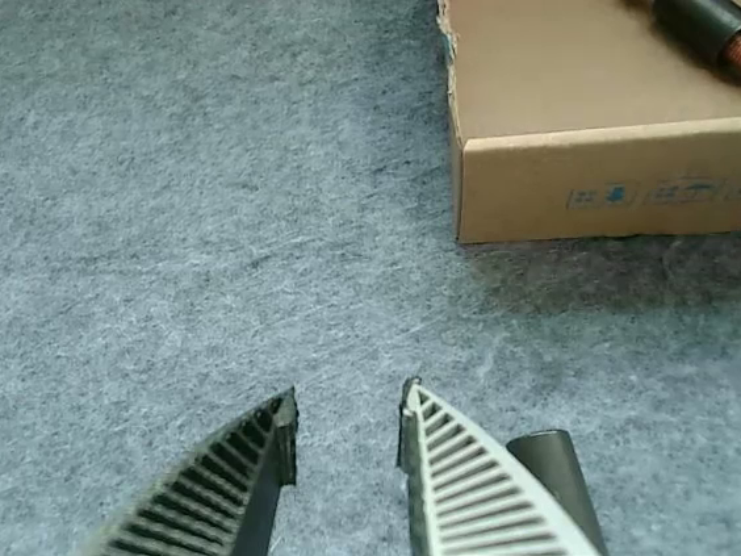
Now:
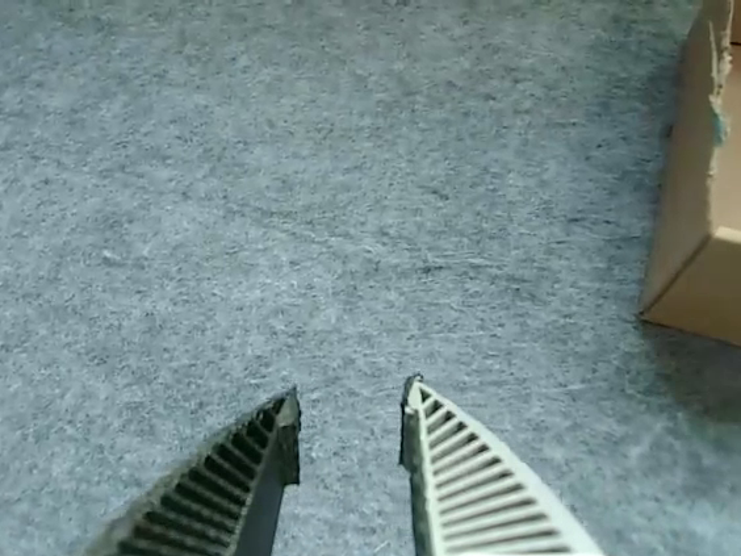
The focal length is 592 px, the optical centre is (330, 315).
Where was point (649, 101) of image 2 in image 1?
[419, 35]
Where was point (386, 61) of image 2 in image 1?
[169, 73]
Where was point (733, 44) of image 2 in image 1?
out of view
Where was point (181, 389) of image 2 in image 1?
[48, 463]
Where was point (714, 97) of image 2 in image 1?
[440, 18]
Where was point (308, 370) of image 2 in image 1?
[166, 400]
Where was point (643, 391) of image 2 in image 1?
[477, 310]
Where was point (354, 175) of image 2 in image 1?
[164, 196]
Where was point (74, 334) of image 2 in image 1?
out of view
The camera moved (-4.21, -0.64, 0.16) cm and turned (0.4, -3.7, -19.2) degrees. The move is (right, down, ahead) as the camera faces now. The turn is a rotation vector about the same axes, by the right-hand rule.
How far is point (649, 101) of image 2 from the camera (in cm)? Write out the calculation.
Match in image 1: (419, 35)
Lens distortion: small
Without the rotation = (419, 35) rotated by (-0.4, 3.7, 19.2) degrees = (546, 87)
Parallax in x = 546 - 649 = -103 px
Pixels from centre = 546 - 330 = 216 px
Depth = (focal length * move right - pixels from centre * move ahead) / parallax = (592 * (-4.21) - 216 * 0.16) / (-103) = (-2492.32 - 34.56) / (-103) = -2526.88 / (-103) = 24.5 cm
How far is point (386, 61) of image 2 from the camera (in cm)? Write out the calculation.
Match in image 1: (169, 73)
Lens distortion: small
Without the rotation = (169, 73) rotated by (-0.4, 3.7, 19.2) degrees = (295, 48)
Parallax in x = 295 - 386 = -91 px
Pixels from centre = 295 - 330 = -35 px
Depth = (focal length * move right - pixels from centre * move ahead) / parallax = (592 * (-4.21) - (-35) * 0.16) / (-91) = (-2492.32 - (-5.6)) / (-91) = -2486.72 / (-91) = 27.3 cm
